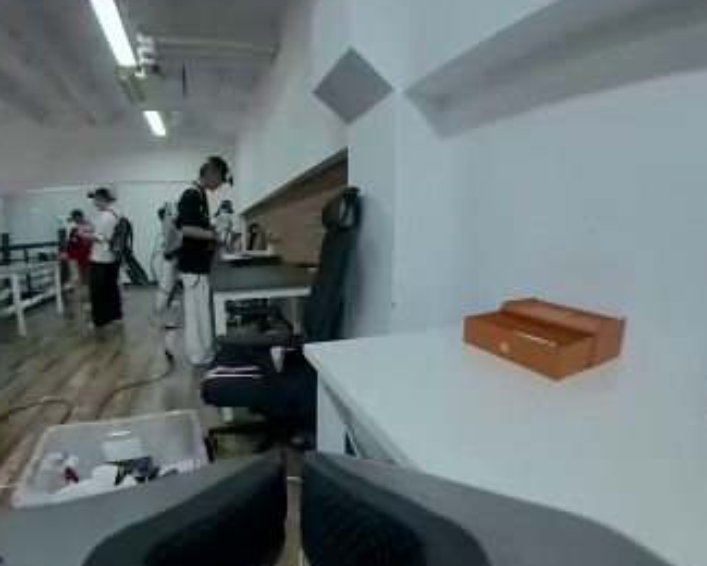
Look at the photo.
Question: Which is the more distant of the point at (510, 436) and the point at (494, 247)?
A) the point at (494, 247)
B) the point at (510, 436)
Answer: A) the point at (494, 247)

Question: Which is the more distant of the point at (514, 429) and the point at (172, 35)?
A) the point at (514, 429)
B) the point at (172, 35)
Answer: B) the point at (172, 35)

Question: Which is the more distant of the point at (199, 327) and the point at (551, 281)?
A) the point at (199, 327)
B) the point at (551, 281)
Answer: A) the point at (199, 327)

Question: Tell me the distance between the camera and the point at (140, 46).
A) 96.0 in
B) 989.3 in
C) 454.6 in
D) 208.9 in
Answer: A) 96.0 in

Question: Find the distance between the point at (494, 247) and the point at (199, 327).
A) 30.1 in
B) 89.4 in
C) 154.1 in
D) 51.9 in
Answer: B) 89.4 in

